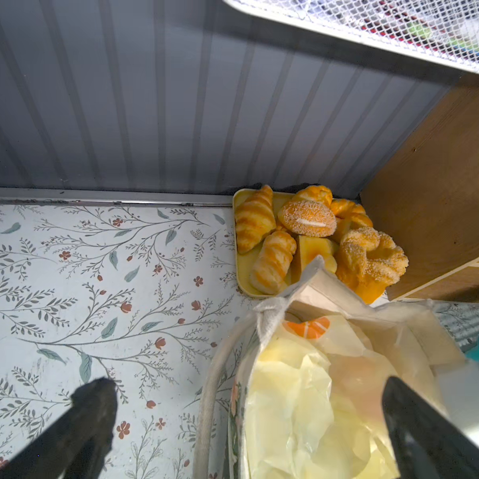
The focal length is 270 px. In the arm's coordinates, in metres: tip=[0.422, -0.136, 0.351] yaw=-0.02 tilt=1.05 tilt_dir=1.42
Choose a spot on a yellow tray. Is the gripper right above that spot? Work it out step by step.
Yellow tray: pixel (246, 260)
Going straight down, the gripper lands at: (187, 418)
Error right in the image ~ 0.079 m
Error up in the image ~ 0.231 m
Image right, in the arm's axes = (cos(yaw), sin(yaw)) = (cos(-0.02), sin(-0.02)) = (1.000, -0.020)
Image up, in the arm's axes = (-sin(yaw), cos(yaw)) = (0.020, 1.000)
Move = error right * image right + error up * image up = 0.079 * (1.000, -0.020) + 0.231 * (0.020, 1.000) = (0.084, 0.229) m
Target = tip + move = (0.422, -0.136) + (0.084, 0.229) = (0.506, 0.093) m
Distance to move = sqrt(0.084**2 + 0.229**2) = 0.244 m
Lined up (within 0.02 m)? 0.244 >= 0.02, so no
